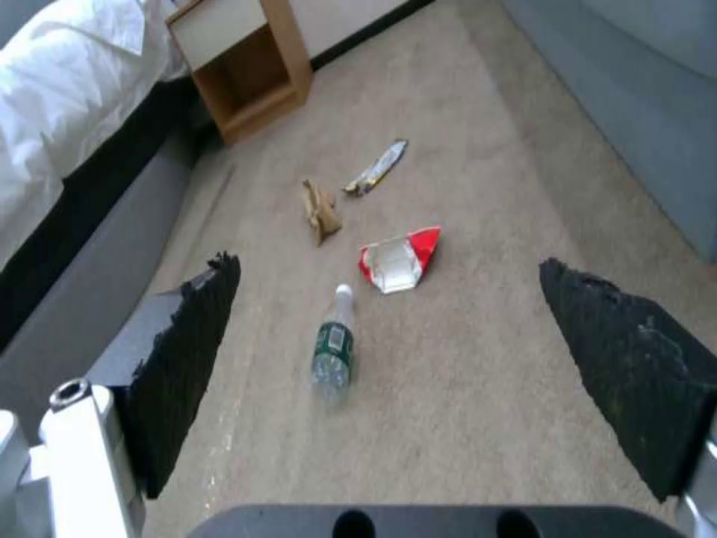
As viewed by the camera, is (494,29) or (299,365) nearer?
(299,365)

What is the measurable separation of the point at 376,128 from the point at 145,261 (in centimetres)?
80.1

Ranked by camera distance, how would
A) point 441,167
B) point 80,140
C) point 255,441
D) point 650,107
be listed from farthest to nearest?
point 80,140
point 441,167
point 255,441
point 650,107

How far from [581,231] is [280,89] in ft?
4.406

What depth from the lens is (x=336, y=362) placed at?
0.552m

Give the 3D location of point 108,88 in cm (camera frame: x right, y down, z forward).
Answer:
(-78.6, -42.7, 113.1)

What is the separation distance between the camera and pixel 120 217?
1.117 meters

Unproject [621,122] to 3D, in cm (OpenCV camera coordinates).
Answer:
(41.7, -17.7, 57.6)

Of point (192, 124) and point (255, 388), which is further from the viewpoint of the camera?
point (192, 124)

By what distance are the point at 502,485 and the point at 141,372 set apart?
43.3 cm

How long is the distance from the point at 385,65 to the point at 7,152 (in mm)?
1139

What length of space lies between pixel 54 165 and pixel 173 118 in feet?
2.047

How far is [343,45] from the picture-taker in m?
1.740

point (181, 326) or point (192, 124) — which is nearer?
point (181, 326)

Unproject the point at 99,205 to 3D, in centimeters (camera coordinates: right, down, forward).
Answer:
(-77.7, -14.5, 108.0)

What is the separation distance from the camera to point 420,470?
46.0 centimetres

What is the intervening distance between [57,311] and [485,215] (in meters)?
1.011

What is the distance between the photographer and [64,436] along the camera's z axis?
0.059 meters

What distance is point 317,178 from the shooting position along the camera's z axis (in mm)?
1078

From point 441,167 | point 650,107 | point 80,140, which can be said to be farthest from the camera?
point 80,140

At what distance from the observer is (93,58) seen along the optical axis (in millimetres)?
1117

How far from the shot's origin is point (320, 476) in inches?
20.22

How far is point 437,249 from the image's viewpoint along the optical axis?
67.9 cm
